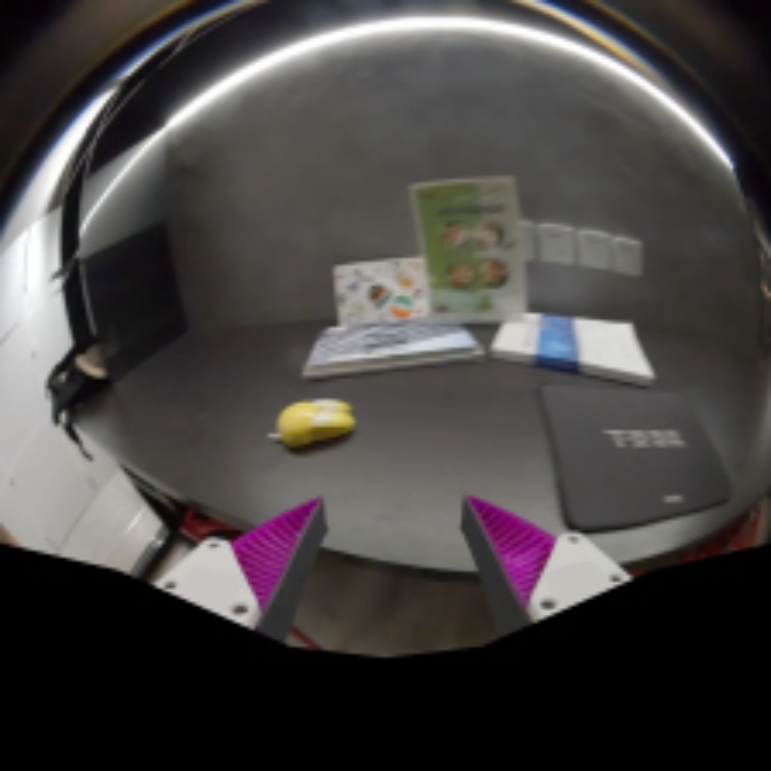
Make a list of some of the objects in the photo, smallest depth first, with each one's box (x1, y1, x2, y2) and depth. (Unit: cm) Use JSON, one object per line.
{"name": "yellow computer mouse", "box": [272, 399, 355, 447], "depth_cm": 33.8}
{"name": "white and blue book", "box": [489, 313, 654, 386], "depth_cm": 43.5}
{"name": "white and blue book", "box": [303, 320, 485, 379], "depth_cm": 56.6}
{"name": "green book", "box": [410, 179, 527, 324], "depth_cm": 57.8}
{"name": "white patterned card", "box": [334, 258, 430, 327], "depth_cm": 68.8}

